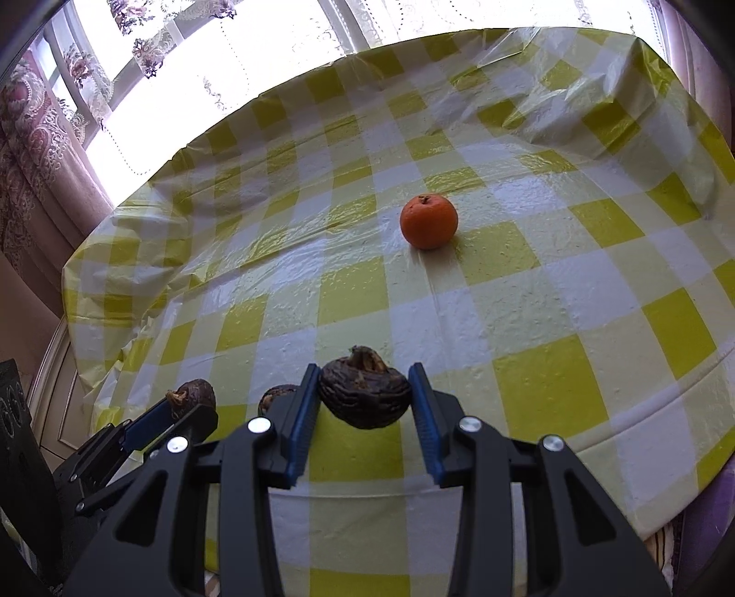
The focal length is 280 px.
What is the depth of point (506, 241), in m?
0.193
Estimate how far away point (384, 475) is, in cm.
12.9
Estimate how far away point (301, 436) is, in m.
0.079
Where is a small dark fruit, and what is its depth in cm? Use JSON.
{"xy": [363, 392], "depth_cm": 10.2}
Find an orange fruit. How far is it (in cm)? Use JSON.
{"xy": [430, 218], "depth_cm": 19.5}
